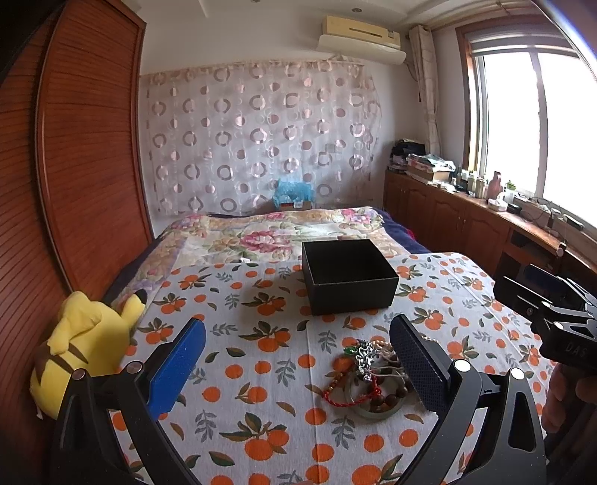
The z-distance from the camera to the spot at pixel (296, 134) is 193.2 cm.
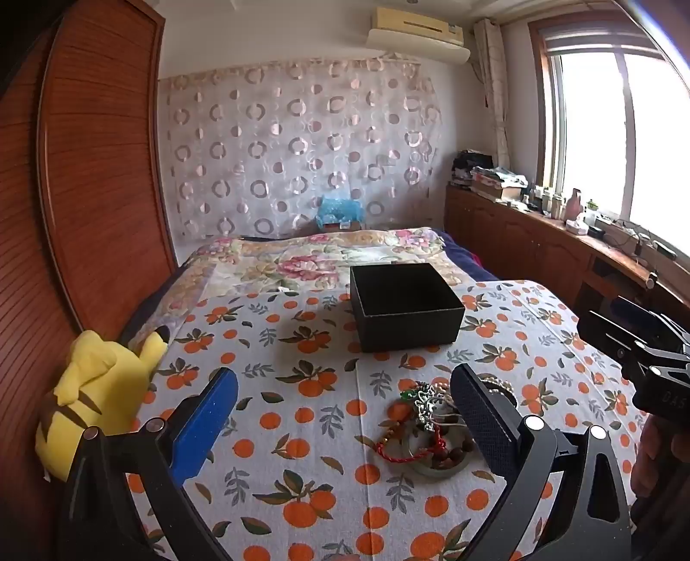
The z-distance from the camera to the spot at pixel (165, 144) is 154.8 cm.
